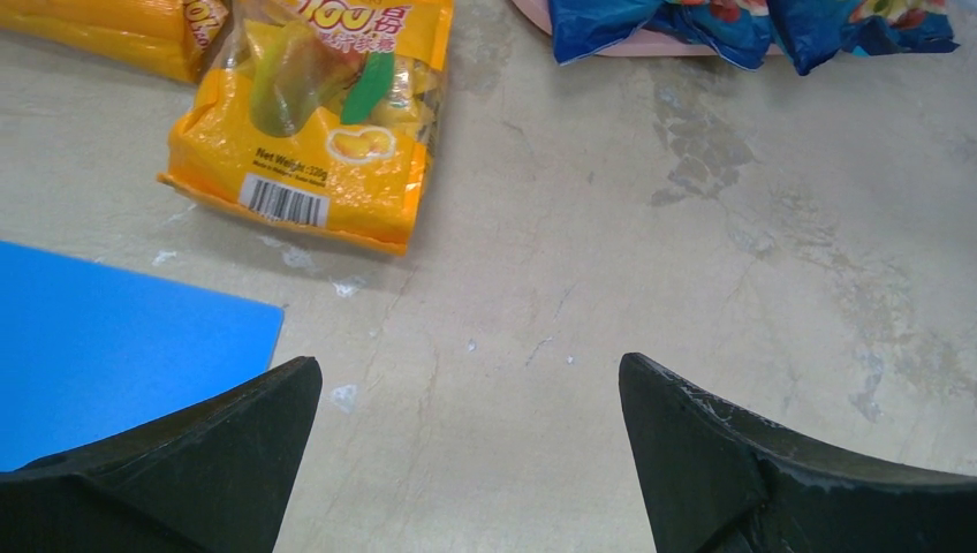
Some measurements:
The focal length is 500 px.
Question: Should the end effector go left or right so it's aligned with the orange bag at (151, 33)?
Answer: left

Question: how far ahead of the gripper tips is the orange bag at (151, 33) along its axis
Report lengths in centimeters. Digits only.
Answer: 20.4

